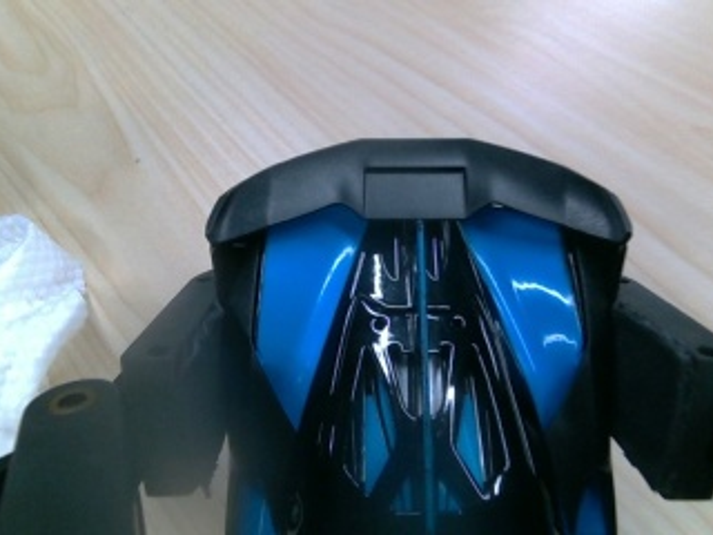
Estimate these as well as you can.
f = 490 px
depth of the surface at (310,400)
roughly 7.3 cm
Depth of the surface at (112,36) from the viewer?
roughly 22.3 cm
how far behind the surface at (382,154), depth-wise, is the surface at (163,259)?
roughly 8.5 cm
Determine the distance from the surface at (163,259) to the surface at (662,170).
roughly 17.2 cm
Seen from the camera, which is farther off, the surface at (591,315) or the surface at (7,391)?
the surface at (7,391)
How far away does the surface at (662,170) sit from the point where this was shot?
roughly 16.5 cm
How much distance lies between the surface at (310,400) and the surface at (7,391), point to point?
roughly 7.2 cm
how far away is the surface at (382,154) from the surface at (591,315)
roughly 4.1 cm
